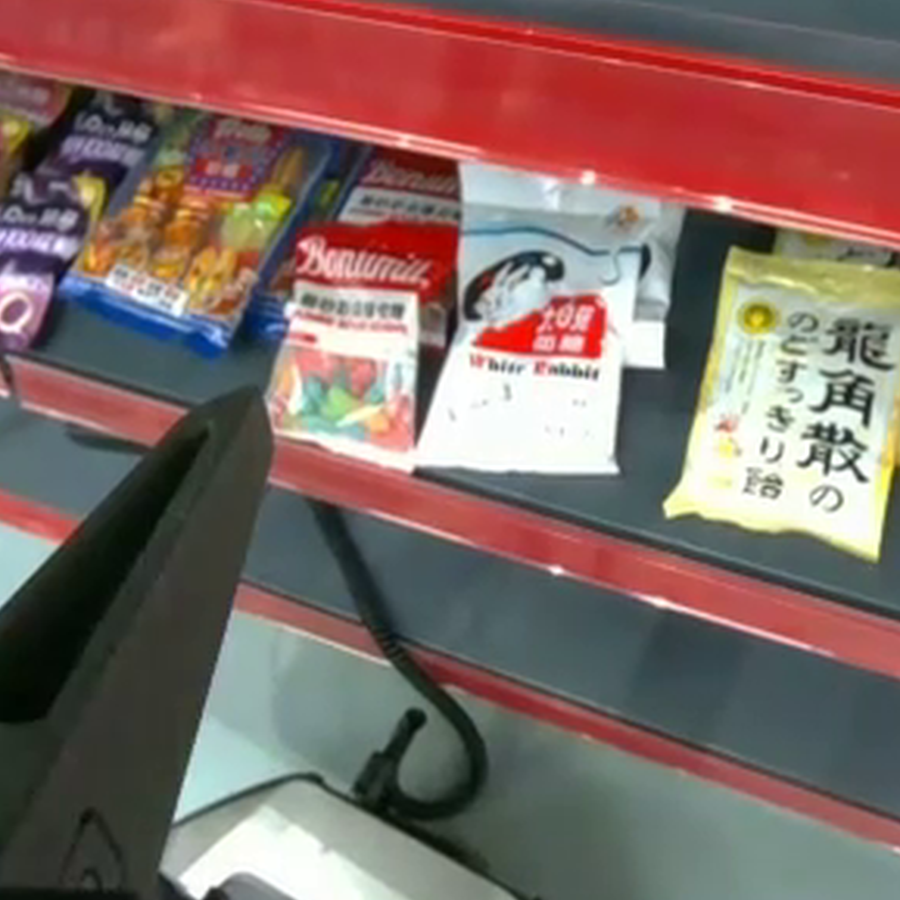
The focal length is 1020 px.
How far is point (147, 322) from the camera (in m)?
0.759
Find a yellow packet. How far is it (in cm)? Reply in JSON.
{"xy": [820, 322], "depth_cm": 64.7}
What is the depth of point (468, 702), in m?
1.154
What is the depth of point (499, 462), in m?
0.670
